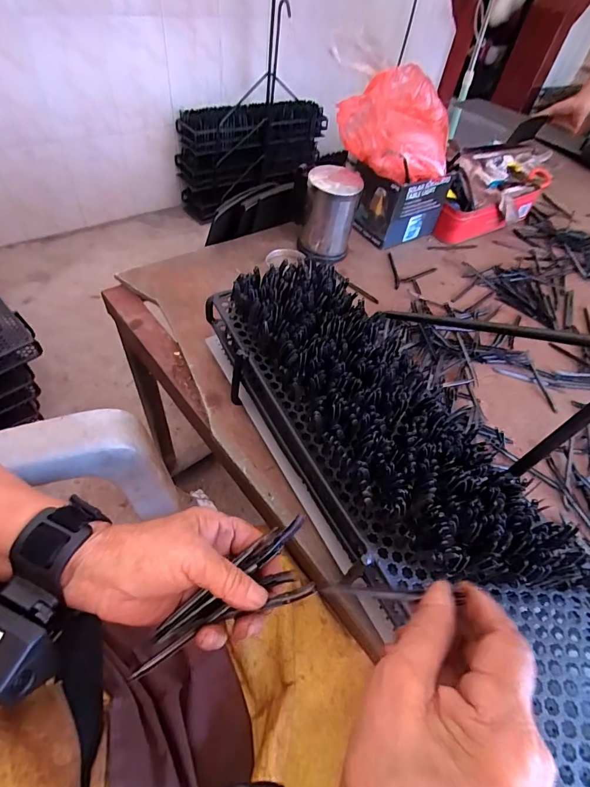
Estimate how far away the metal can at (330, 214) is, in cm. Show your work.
Endpoints: (341, 166), (318, 260)
Physical size ≈ 15.2 cm
Size in pixels = √((341 - 318)² + (260 - 166)²) = 97 px
Focal length ≈ 400 px
Distance = focal length · physical size / size in pixels = 400 · 15.2 / 97 = 62.7 cm
